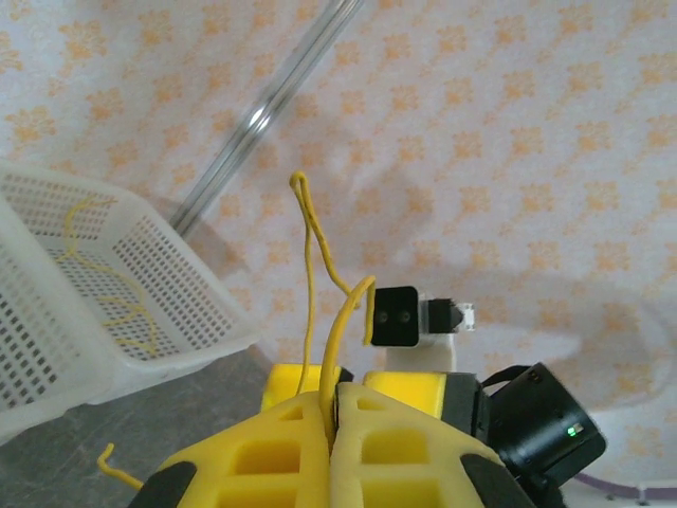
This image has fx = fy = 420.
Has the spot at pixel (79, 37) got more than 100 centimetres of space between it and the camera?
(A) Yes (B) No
(B)
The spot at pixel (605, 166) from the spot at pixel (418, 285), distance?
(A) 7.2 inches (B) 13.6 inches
(B)
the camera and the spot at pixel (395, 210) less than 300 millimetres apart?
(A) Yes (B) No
(B)
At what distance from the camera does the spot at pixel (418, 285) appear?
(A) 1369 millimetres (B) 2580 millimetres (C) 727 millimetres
(C)
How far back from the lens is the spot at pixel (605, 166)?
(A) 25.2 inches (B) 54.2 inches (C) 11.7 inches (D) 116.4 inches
(A)
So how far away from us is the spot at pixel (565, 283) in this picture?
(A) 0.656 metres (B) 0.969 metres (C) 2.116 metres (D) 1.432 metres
(A)
